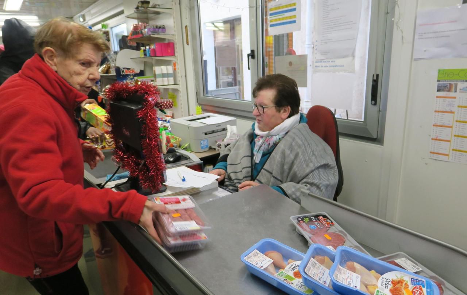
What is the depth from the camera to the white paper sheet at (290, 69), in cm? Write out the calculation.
Opposite edges: (298, 54), (298, 87)
Real size across the view ~ 25.4 cm
Size in pixels = 87 - 54 = 33 px
Focal length ~ 290 px
Depth = focal length * real size / size in pixels = 290 * 25.4 / 33 = 223.2 cm
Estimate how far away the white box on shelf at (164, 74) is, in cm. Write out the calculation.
Opposite edges: (163, 65), (165, 84)
Real size across the view ~ 22.7 cm
Size in pixels = sqrt((165 - 163)**2 + (84 - 65)**2) = 19 px
Depth = focal length * real size / size in pixels = 290 * 22.7 / 19 = 346.5 cm
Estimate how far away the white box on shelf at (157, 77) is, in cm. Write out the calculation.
Opposite edges: (157, 66), (159, 85)
Real size across the view ~ 22.8 cm
Size in pixels = sqrt((159 - 157)**2 + (85 - 66)**2) = 19 px
Depth = focal length * real size / size in pixels = 290 * 22.8 / 19 = 348.0 cm
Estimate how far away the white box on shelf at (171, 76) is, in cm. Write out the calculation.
Opposite edges: (169, 65), (171, 84)
Real size across the view ~ 22.5 cm
Size in pixels = sqrt((171 - 169)**2 + (84 - 65)**2) = 19 px
Depth = focal length * real size / size in pixels = 290 * 22.5 / 19 = 343.4 cm
